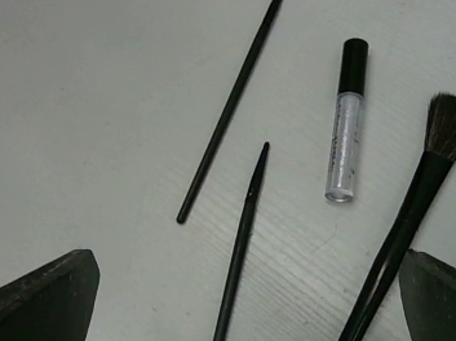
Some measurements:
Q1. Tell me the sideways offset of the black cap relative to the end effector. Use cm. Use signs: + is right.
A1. 6

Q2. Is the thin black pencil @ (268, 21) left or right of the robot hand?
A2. right

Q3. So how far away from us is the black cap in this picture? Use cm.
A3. 27

